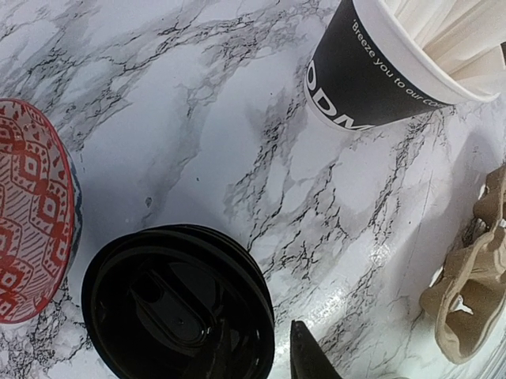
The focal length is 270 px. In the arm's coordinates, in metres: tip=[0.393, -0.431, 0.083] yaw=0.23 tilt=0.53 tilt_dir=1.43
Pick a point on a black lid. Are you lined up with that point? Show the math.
Black lid: pixel (176, 299)
Going straight down, the gripper lands at: (253, 320)
Error right in the picture: about -0.035 m
Error up in the picture: about 0.003 m
Picture right, in the arm's axes = (cos(yaw), sin(yaw)) = (cos(0.23), sin(0.23)) = (0.974, 0.228)
Picture up, in the arm's axes = (-sin(yaw), cos(yaw)) = (-0.228, 0.974)
Move = error right * picture right + error up * picture up = -0.035 * (0.974, 0.228) + 0.003 * (-0.228, 0.974) = (-0.035, -0.005) m
New position = tip + move = (0.393, -0.431) + (-0.035, -0.005) = (0.358, -0.436) m
Length of the move = sqrt((-0.035)^2 + (-0.005)^2) = 0.035 m
Lined up (within 0.02 m)? 0.035 >= 0.02, so no
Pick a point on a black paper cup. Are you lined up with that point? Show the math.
Black paper cup: pixel (371, 78)
Going straight down, the gripper lands at: (253, 320)
Error right in the picture: about 0.051 m
Error up in the picture: about 0.104 m
Picture right, in the arm's axes = (cos(yaw), sin(yaw)) = (cos(0.23), sin(0.23)) = (0.974, 0.228)
Picture up, in the arm's axes = (-sin(yaw), cos(yaw)) = (-0.228, 0.974)
Move = error right * picture right + error up * picture up = 0.051 * (0.974, 0.228) + 0.104 * (-0.228, 0.974) = (0.026, 0.113) m
New position = tip + move = (0.393, -0.431) + (0.026, 0.113) = (0.419, -0.318) m
Length of the move = sqrt(0.026^2 + 0.113^2) = 0.116 m
Lined up (within 0.02 m)? 0.116 >= 0.02, so no
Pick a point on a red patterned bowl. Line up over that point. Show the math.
Red patterned bowl: pixel (35, 175)
Going straight down, the gripper lands at: (253, 320)
Error right in the picture: about -0.133 m
Error up in the picture: about 0.070 m
Picture right, in the arm's axes = (cos(yaw), sin(yaw)) = (cos(0.23), sin(0.23)) = (0.974, 0.228)
Picture up, in the arm's axes = (-sin(yaw), cos(yaw)) = (-0.228, 0.974)
Move = error right * picture right + error up * picture up = -0.133 * (0.974, 0.228) + 0.070 * (-0.228, 0.974) = (-0.146, 0.038) m
New position = tip + move = (0.393, -0.431) + (-0.146, 0.038) = (0.247, -0.393) m
Length of the move = sqrt((-0.146)^2 + 0.038^2) = 0.151 m
Lined up before the move (within 0.02 m)? 0.151 >= 0.02, so no
